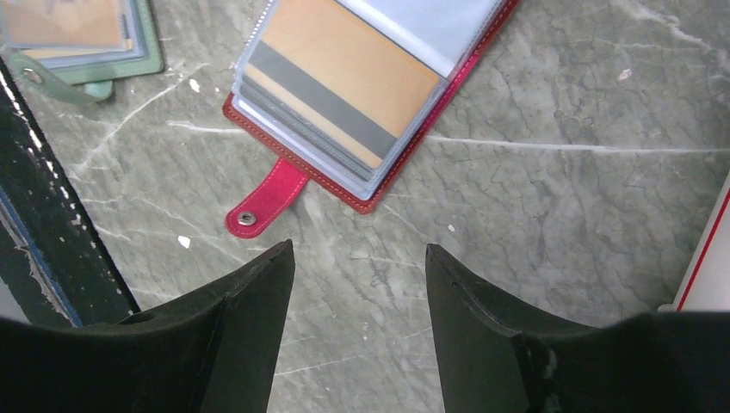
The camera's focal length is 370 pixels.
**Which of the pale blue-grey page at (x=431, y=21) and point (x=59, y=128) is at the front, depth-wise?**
the pale blue-grey page at (x=431, y=21)

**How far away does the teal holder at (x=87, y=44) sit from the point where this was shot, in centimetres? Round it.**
22cm

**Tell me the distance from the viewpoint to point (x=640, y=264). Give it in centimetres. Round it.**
19cm

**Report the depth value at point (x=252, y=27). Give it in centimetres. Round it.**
20cm

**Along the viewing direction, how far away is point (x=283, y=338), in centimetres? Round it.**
26cm

